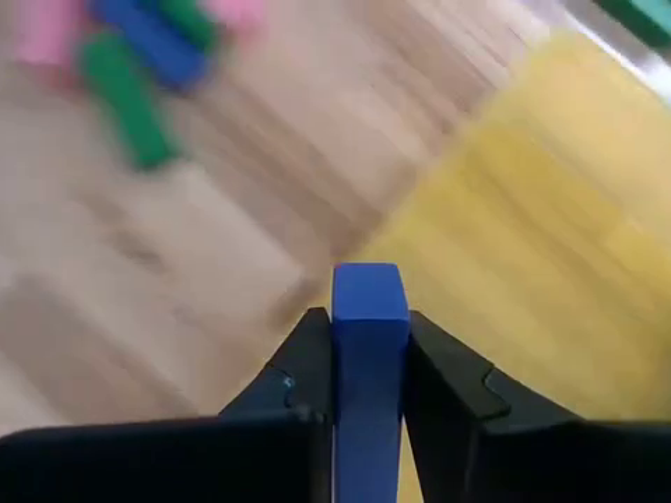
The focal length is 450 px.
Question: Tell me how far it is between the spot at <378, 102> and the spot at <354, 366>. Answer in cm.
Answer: The distance is about 21 cm.

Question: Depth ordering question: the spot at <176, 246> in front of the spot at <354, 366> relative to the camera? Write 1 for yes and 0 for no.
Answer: 0

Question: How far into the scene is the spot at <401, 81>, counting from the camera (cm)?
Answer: Depth: 27 cm.

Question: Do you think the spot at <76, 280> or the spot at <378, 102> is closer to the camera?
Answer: Should be the spot at <76, 280>.

